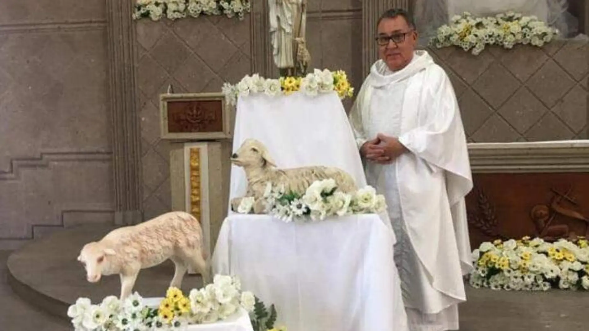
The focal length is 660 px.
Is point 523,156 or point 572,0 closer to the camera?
point 523,156

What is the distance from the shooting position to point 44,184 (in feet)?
22.0

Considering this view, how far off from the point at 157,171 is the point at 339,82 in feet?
12.4

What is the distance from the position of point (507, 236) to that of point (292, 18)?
100 inches

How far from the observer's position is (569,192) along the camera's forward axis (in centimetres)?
466

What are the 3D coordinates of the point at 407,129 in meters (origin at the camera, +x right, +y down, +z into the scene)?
(0.57, -0.18, 3.34)

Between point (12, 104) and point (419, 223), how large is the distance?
4904 mm

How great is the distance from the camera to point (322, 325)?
277 cm

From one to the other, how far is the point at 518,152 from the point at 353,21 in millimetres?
2240

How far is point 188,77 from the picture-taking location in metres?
6.40

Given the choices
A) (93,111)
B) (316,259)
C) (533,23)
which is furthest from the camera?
(93,111)

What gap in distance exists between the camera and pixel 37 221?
265 inches

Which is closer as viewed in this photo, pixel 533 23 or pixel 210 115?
pixel 210 115

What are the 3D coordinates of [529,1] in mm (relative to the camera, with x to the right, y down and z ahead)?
(2061, -1439, 5828)

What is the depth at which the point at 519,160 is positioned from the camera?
4.70 metres

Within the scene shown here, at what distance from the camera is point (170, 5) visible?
627 centimetres

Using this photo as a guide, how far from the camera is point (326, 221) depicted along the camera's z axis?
106 inches

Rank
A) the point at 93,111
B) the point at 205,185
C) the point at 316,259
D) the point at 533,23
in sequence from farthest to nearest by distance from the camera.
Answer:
the point at 93,111, the point at 533,23, the point at 205,185, the point at 316,259

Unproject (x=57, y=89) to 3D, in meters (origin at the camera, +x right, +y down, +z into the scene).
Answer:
(-2.36, -0.75, 6.59)

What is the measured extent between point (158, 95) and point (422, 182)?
3.78 metres

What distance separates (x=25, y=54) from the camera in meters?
6.60

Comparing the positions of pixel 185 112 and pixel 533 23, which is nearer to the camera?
pixel 185 112

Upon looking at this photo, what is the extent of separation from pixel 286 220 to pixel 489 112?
3632 millimetres
